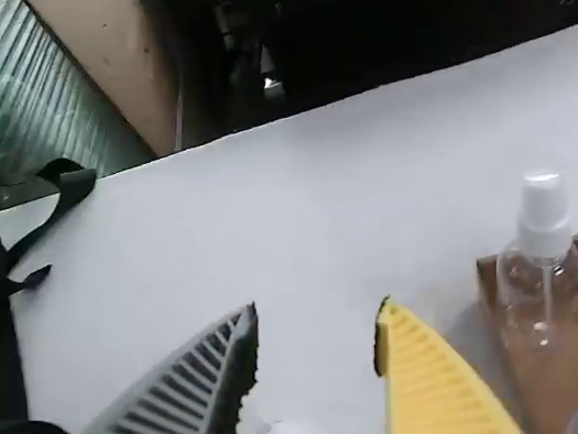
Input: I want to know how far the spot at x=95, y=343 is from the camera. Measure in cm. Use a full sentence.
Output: In this image, the depth of the spot at x=95, y=343 is roughly 42.8 cm.
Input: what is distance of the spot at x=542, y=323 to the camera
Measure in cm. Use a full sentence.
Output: The spot at x=542, y=323 appears at a camera distance of 30.8 cm.
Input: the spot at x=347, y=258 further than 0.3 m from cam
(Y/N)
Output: Y.
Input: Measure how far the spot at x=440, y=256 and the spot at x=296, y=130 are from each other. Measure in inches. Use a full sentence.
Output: The spot at x=440, y=256 and the spot at x=296, y=130 sit about 8.1 in from each other.
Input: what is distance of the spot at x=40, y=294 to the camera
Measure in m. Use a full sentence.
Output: The camera sees the spot at x=40, y=294 at a depth of 0.484 m.
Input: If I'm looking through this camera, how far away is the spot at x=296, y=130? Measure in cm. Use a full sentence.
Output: The spot at x=296, y=130 appears at a camera distance of 49.6 cm.
